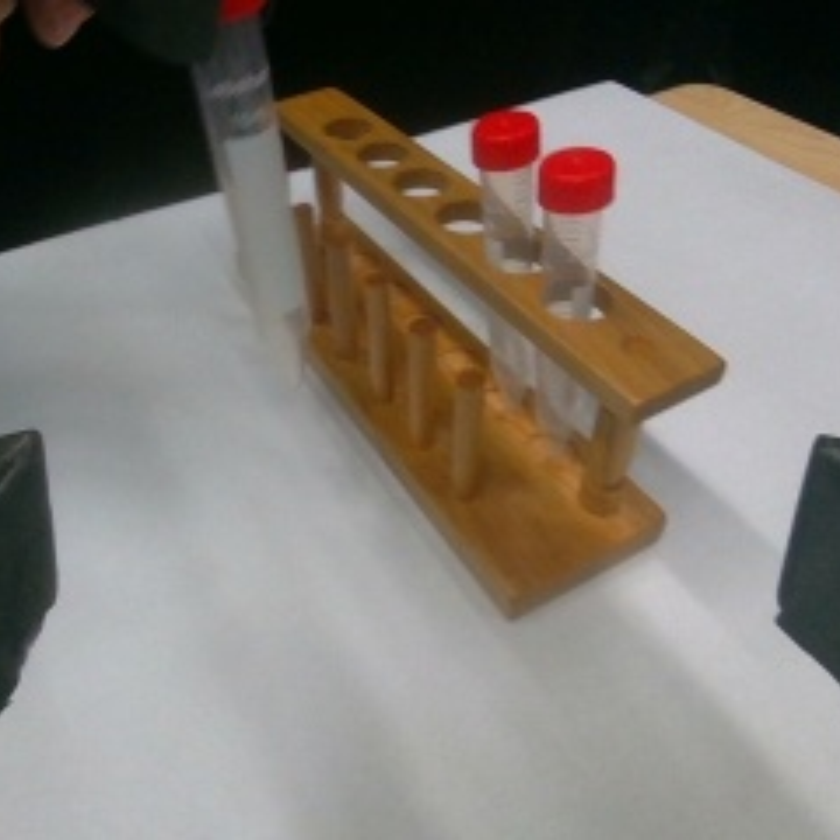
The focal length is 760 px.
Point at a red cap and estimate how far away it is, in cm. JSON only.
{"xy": [579, 169], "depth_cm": 20.4}
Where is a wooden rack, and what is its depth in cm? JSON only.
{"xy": [544, 516], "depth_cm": 26.8}
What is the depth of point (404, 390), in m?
0.319
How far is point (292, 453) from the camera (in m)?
0.319
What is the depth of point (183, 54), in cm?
15.4
